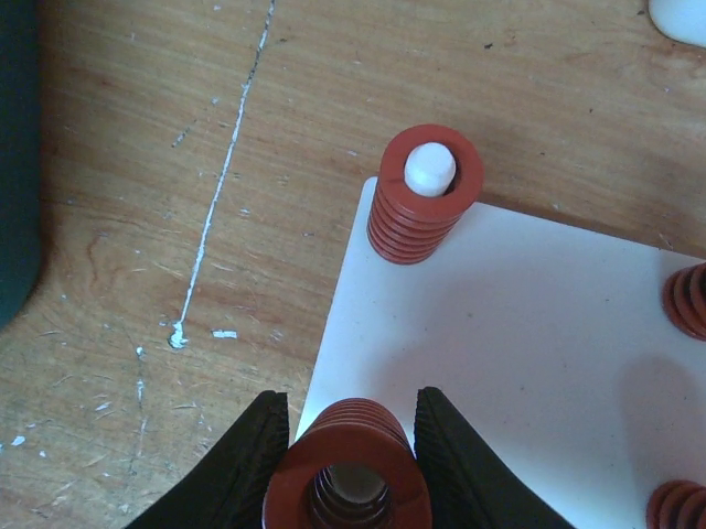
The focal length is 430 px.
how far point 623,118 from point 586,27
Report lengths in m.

The distance is about 0.053 m.

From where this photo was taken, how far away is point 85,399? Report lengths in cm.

Approximately 16.8 cm.

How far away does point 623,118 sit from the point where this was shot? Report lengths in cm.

20.4 cm.

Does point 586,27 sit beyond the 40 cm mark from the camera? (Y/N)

N.

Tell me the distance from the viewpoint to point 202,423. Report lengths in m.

I'd estimate 0.167 m.

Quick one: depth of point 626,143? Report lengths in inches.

Somewhere near 7.9 in.

